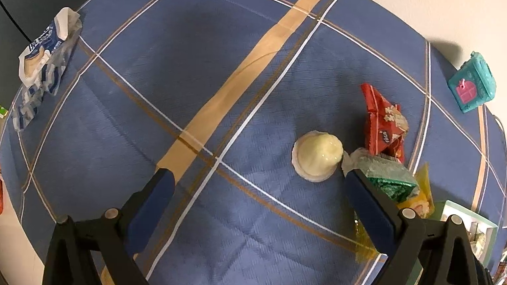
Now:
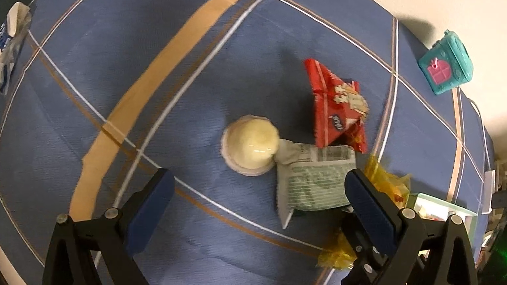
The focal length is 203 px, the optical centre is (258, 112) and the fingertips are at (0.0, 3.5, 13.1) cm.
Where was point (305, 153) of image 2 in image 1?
[361, 162]
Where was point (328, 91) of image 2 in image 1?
[379, 111]
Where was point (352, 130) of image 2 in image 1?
[395, 144]
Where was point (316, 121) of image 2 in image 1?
[370, 136]
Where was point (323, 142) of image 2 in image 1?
[374, 153]
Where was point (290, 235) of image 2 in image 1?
[342, 234]
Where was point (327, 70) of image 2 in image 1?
[378, 94]
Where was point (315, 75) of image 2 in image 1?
[370, 97]
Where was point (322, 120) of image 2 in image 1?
[374, 134]
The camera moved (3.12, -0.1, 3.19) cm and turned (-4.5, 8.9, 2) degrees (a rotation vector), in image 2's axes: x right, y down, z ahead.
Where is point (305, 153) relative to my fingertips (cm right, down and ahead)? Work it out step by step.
In image 1: (361, 162)
Lens distortion: too large to triangulate
Depth: about 13.9 cm
Right of the camera = (x - centre x) * depth / focal length = (305 - 258) * 13.9 / 203 = 3.2 cm
Down from the camera = (y - centre y) * depth / focal length = (153 - 112) * 13.9 / 203 = 2.8 cm
Offset = (right, down, depth) - fingertips = (3.2, 2.8, 13.9) - (0.0, 3.5, 13.1) = (3.2, -0.7, 0.8) cm
Would the fingertips close on that exact spot? maybe
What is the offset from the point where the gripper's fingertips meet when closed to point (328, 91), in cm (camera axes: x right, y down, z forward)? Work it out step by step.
In image 1: (379, 111)
Lens distortion: too large to triangulate
Depth: about 13.9 cm
Right of the camera: about 5.0 cm
Down from the camera: about -1.5 cm
Offset = (right, down, depth) - fingertips = (5.0, -1.5, 13.9) - (0.0, 3.5, 13.1) = (5.0, -5.0, 0.8) cm
Would the fingertips close on that exact spot? no
